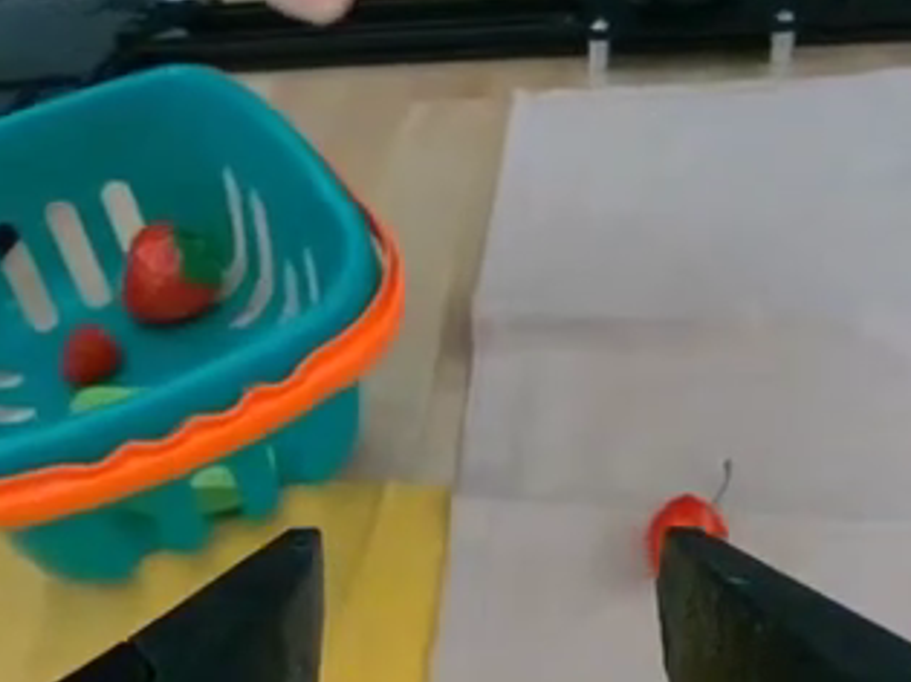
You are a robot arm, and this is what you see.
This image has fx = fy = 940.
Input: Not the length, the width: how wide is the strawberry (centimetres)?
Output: ~4.0 cm
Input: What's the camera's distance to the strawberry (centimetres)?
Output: ~40.0 cm
